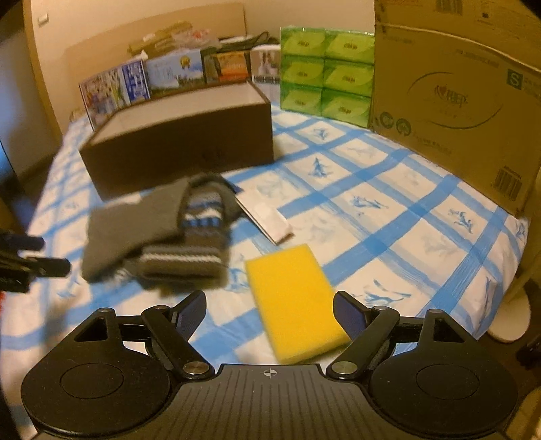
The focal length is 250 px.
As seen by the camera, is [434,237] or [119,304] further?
[434,237]

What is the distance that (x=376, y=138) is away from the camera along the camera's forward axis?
48.6 centimetres

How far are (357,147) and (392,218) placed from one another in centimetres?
21.2

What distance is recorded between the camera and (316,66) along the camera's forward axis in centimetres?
53.3

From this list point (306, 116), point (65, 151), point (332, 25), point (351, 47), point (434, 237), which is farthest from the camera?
point (332, 25)

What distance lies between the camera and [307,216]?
1.117ft

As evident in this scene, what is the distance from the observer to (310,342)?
190 mm

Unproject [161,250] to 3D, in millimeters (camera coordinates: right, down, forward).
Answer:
(-116, 18, 250)

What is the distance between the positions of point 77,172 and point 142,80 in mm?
537

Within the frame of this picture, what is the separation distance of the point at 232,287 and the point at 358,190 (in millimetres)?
245

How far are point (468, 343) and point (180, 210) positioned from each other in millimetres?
282

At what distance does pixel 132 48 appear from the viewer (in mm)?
1063

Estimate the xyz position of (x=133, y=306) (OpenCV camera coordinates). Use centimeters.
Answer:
(-15.8, 8.4, 25.3)

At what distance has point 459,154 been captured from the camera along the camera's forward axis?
0.367 meters

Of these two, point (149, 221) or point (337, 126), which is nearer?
point (149, 221)

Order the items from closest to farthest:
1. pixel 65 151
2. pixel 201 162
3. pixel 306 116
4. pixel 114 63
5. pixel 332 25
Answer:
pixel 201 162 < pixel 306 116 < pixel 65 151 < pixel 332 25 < pixel 114 63

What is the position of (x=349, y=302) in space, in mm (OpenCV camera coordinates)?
(36, 31, 108)

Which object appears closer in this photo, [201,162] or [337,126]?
[201,162]

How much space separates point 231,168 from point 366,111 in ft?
1.187

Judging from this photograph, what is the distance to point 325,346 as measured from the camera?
190 mm

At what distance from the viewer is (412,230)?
1.010ft

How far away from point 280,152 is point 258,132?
3.51 inches

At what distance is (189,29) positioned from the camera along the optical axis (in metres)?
1.127
